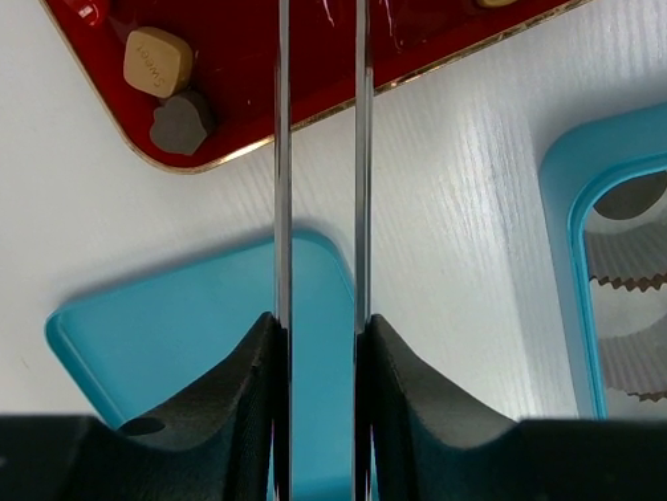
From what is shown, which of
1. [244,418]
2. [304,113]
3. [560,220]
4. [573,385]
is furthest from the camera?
[573,385]

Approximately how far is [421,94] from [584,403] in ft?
0.54

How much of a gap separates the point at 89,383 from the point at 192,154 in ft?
0.60

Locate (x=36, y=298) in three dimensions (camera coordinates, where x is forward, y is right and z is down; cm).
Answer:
(30.4, -17.5, 2.9)

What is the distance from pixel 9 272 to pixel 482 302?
264mm

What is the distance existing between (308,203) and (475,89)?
0.09 m

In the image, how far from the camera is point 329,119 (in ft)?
0.76

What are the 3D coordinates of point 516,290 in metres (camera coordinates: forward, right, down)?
(0.252, 0.089, 0.020)

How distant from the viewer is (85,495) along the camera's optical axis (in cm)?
3.2

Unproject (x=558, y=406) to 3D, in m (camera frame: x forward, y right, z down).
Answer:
(0.279, 0.122, 0.085)

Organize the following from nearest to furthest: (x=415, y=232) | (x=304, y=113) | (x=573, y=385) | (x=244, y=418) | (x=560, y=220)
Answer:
(x=244, y=418)
(x=560, y=220)
(x=304, y=113)
(x=415, y=232)
(x=573, y=385)

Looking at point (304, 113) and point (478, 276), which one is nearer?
point (304, 113)

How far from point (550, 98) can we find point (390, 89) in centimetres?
6.7

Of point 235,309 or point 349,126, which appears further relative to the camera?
point 235,309

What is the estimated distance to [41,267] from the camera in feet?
0.96

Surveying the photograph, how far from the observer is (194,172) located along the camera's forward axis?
0.23 meters

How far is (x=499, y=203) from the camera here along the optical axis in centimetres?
23.4

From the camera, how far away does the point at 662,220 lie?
0.21m

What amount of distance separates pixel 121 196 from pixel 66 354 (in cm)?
11.6

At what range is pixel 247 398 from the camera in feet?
0.29

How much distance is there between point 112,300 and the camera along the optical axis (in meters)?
0.29

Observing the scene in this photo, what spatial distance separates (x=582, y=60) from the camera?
0.20 meters

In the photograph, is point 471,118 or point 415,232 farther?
point 415,232
